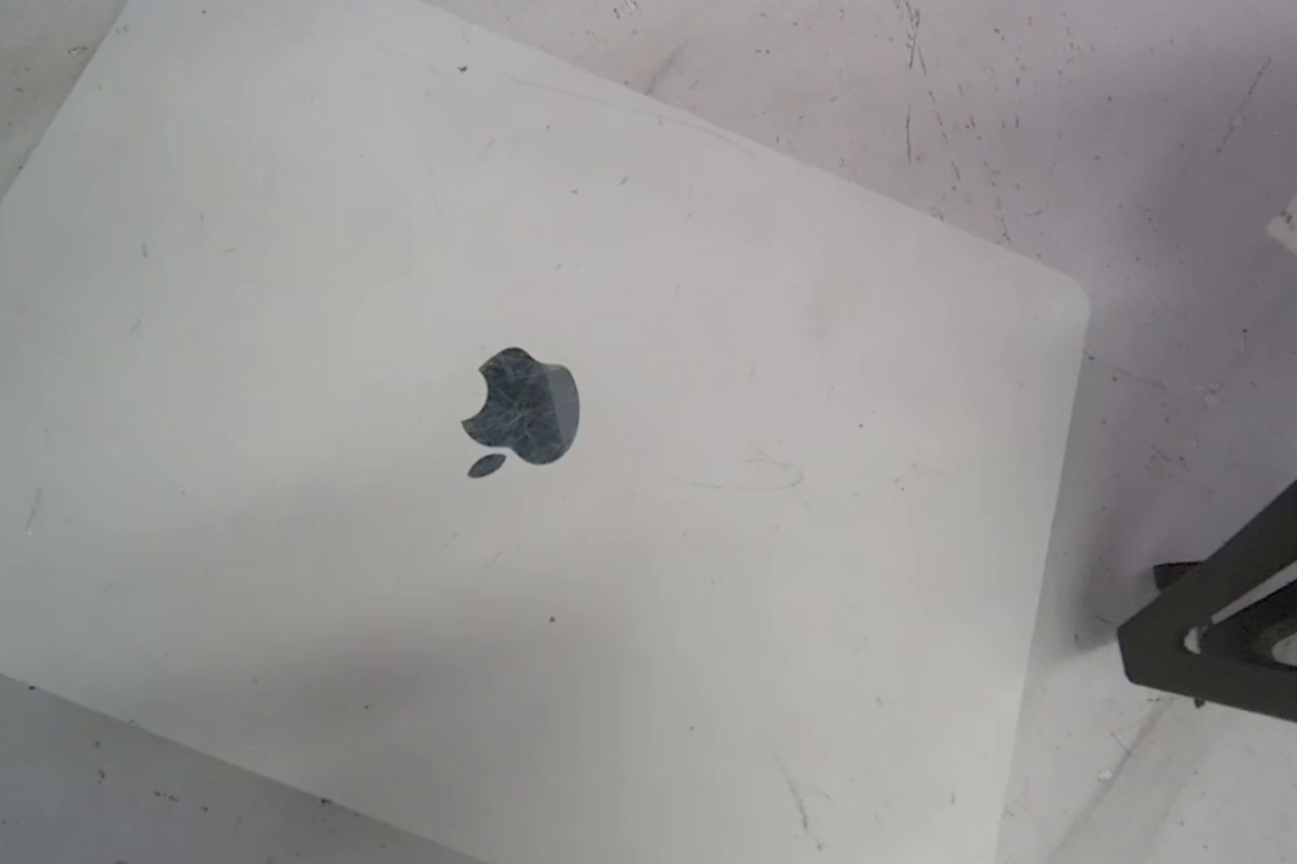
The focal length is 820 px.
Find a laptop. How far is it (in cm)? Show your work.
Position in the image: (436, 432)
Endpoints: (361, 812), (641, 95)
Size in the image = √((641 - 361)² + (812 - 95)²) = 770 px
True size ≈ 21.0 cm
Depth = focal length × true size / size in the image = 820 × 21.0 / 770 = 22.4 cm
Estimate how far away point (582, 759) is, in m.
0.203
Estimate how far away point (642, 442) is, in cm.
22.6
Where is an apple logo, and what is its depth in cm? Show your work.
Position in the image: (524, 421)
Endpoints: (512, 347), (526, 460)
Size in the image = √((526 - 512)² + (460 - 347)²) = 114 px
True size ≈ 3.1 cm
Depth = focal length × true size / size in the image = 820 × 3.1 / 114 = 22.3 cm
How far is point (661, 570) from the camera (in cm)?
21.7
